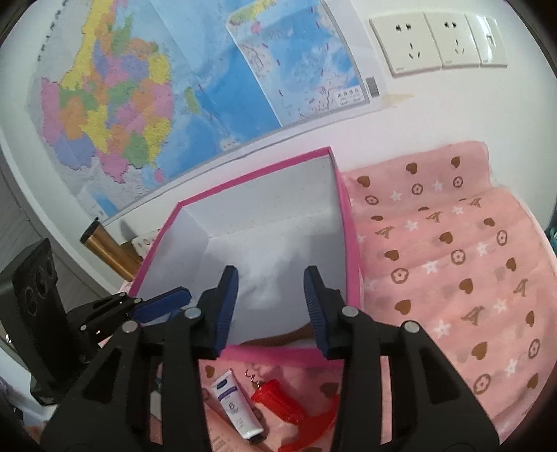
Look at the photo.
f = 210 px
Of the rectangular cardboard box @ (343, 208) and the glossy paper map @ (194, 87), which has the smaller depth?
the rectangular cardboard box
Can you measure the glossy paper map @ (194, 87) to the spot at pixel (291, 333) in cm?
35.9 cm
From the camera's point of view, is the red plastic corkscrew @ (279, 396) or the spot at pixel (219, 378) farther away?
the spot at pixel (219, 378)
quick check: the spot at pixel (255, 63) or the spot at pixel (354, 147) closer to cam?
the spot at pixel (255, 63)
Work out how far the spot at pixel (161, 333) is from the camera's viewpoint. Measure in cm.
6.7 cm
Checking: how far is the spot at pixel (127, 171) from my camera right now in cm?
40.9 cm
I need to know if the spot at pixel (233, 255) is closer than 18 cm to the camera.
no
